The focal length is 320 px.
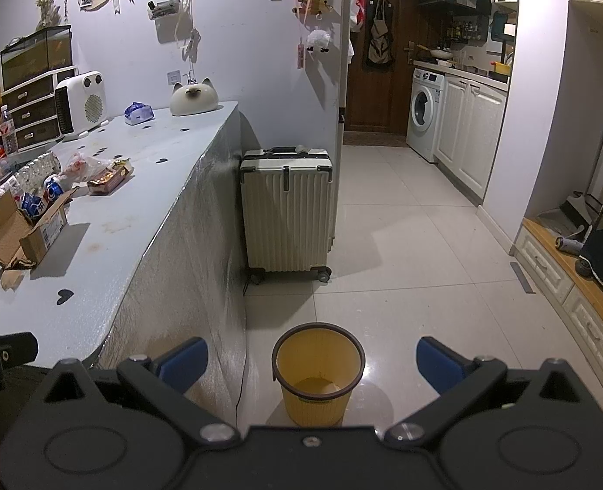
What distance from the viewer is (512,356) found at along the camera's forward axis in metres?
1.046

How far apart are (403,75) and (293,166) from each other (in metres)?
2.557

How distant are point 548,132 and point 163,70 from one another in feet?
5.796

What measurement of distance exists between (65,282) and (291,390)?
0.576m

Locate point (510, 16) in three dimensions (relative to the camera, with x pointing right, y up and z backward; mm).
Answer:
(1552, 1777, -1610)

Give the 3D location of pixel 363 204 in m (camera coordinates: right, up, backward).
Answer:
(0.391, 0.259, -2.027)

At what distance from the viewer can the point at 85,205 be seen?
1.589 ft

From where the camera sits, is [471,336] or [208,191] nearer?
[208,191]

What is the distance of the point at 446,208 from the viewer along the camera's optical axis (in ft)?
6.610

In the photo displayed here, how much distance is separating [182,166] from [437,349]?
0.598m

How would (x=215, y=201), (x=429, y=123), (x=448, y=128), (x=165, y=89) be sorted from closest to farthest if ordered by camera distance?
(x=215, y=201), (x=165, y=89), (x=448, y=128), (x=429, y=123)

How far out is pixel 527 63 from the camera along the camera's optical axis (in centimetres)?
122.0

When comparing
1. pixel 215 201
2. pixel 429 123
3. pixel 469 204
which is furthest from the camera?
pixel 429 123

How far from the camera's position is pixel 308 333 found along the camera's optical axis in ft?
2.951

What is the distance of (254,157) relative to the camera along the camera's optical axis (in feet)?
3.961

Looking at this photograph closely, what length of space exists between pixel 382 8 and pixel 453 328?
9.932 feet

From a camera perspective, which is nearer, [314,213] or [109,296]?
[109,296]

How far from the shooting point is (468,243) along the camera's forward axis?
168.2 centimetres

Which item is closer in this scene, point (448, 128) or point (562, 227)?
point (562, 227)

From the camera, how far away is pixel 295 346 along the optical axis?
89.9 centimetres

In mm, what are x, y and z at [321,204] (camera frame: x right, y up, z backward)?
(77, 153, -1218)

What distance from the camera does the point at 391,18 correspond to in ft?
8.492

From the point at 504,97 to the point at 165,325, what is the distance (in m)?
2.035
